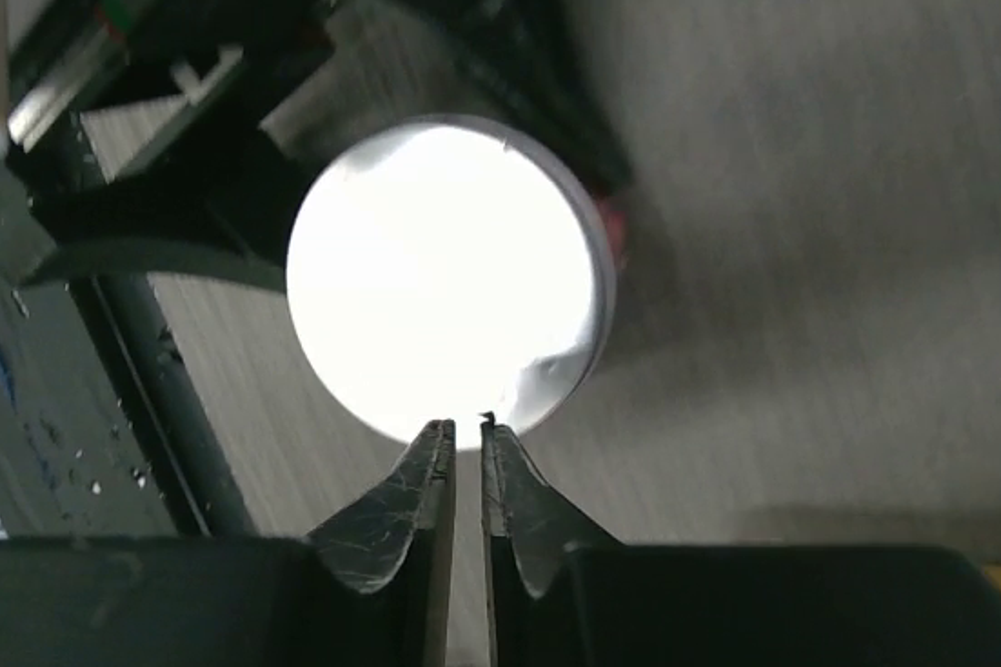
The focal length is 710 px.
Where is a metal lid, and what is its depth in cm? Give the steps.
Pixel: (453, 282)
Opposite edges: (297, 329), (604, 234)
Size in pixels = √((604 − 297)² + (329 − 234)²) = 321 px
True size ≈ 8.2 cm
Depth = focal length × true size ÷ size in pixels = 710 × 8.2 ÷ 321 = 18.1 cm
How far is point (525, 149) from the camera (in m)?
0.160
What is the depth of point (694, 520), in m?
0.238
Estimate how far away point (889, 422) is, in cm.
21.0
